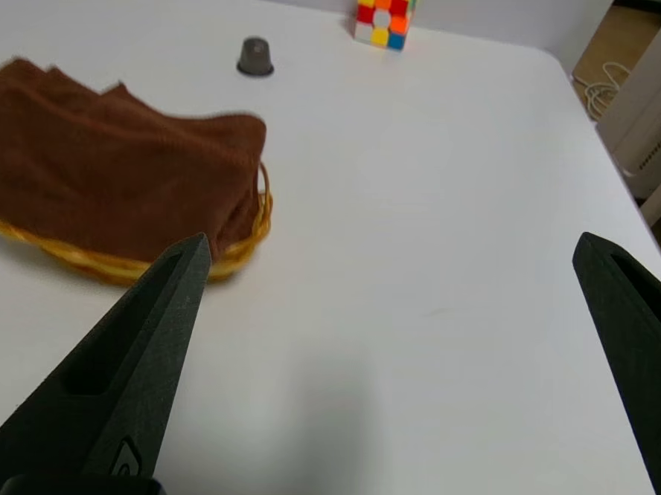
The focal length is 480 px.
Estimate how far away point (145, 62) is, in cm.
43.2
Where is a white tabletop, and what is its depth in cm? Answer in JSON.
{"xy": [419, 222], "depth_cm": 35.4}
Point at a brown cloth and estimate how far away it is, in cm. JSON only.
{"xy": [100, 162], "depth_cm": 23.7}
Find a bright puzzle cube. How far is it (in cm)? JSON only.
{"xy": [384, 21], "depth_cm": 49.1}
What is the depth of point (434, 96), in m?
0.466
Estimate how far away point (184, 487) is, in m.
0.220
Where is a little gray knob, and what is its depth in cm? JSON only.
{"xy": [255, 56], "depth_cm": 43.8}
